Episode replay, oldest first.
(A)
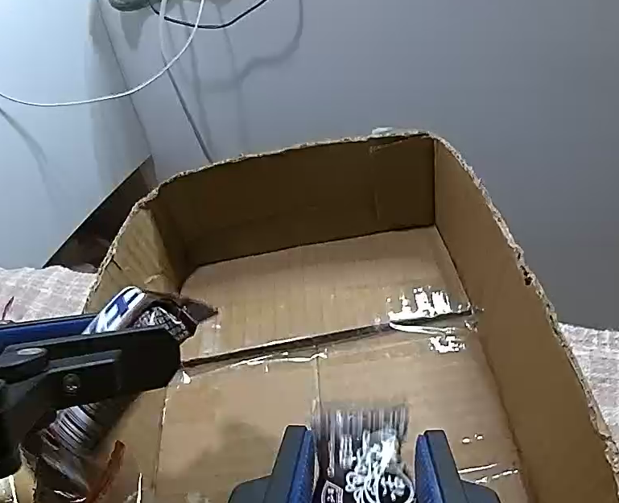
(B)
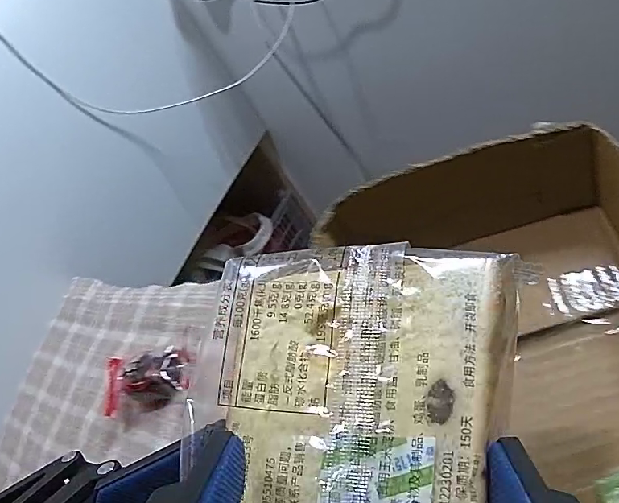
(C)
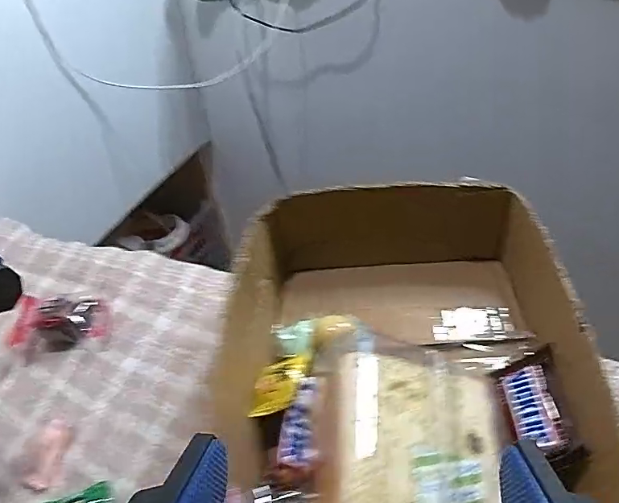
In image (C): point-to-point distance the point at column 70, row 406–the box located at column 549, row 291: 30 centimetres
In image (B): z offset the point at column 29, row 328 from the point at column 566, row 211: 21 centimetres
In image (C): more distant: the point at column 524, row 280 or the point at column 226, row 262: the point at column 226, row 262
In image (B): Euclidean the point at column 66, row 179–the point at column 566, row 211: 50 centimetres
